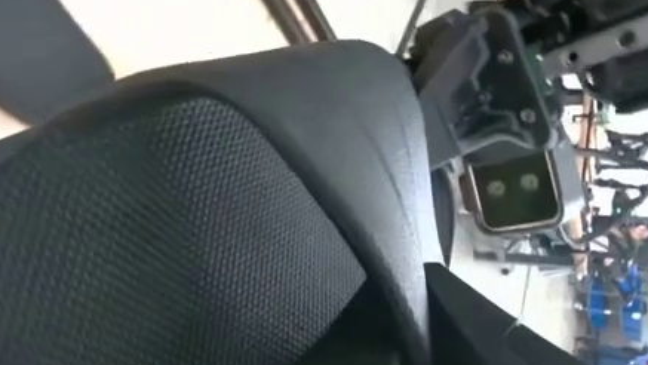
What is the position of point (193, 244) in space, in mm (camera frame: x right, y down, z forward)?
(-21, 10, 82)

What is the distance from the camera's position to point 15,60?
363mm

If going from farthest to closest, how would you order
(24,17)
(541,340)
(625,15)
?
1. (24,17)
2. (625,15)
3. (541,340)

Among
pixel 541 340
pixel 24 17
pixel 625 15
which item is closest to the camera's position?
pixel 541 340

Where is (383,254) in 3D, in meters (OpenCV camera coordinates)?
(0.010, 0.012, 0.077)

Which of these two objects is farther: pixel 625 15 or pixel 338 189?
pixel 625 15

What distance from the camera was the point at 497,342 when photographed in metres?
0.07

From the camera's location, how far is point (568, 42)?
187 mm

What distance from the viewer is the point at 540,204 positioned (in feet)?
0.78

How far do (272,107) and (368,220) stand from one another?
0.02 metres

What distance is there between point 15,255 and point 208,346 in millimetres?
31

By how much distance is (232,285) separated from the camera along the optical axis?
8.4 cm

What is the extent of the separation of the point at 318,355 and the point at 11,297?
44 millimetres

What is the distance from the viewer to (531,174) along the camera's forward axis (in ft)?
0.78

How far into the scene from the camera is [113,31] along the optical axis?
0.45m

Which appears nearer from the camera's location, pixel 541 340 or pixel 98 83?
pixel 541 340

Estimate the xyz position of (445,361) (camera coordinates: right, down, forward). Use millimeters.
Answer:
(20, 30, 78)

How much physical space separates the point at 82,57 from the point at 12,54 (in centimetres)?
4.7

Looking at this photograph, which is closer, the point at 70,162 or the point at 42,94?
the point at 70,162

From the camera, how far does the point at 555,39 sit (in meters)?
0.19

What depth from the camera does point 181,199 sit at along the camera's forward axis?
0.08m

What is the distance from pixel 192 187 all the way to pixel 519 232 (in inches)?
8.30

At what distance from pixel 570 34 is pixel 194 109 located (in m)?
0.17
